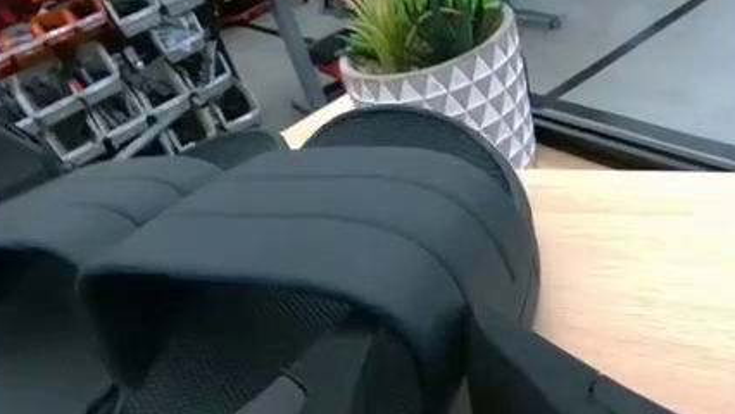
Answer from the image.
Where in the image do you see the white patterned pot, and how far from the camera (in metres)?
(x=440, y=57), 0.378 m
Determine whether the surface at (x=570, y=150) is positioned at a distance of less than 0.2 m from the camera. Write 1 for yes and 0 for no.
0
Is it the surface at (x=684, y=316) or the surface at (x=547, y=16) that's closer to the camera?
the surface at (x=684, y=316)
